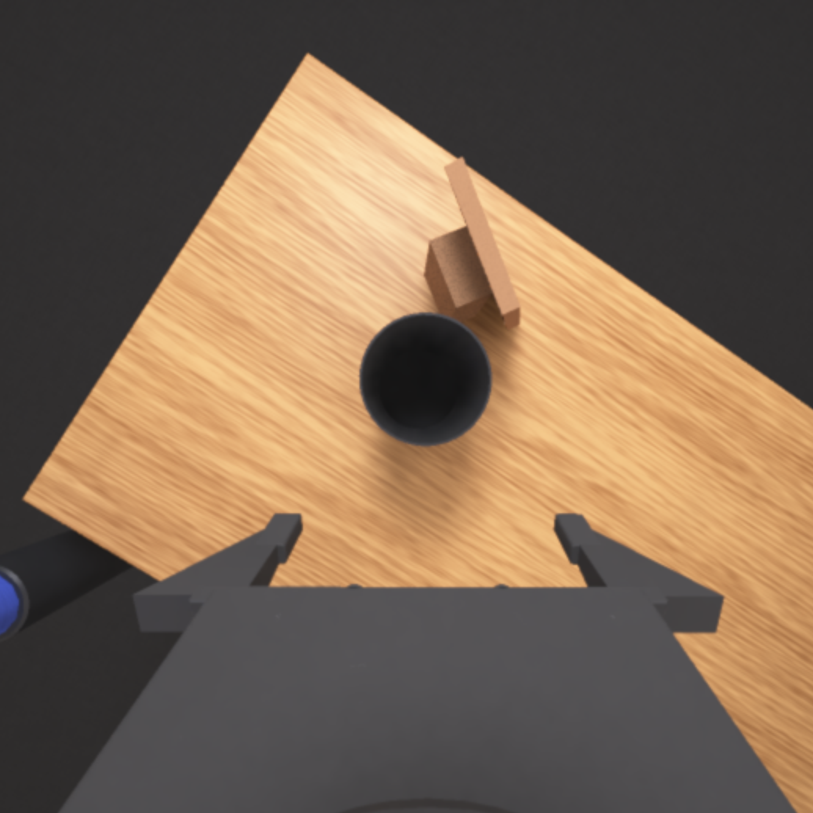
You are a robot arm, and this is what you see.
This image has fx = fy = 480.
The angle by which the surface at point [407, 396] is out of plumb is 90 deg.
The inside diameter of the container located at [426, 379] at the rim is 10.3 cm.
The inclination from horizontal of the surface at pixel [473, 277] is 0 deg.
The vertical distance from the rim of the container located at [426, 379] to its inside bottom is 16.2 cm.
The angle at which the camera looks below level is 89 deg.
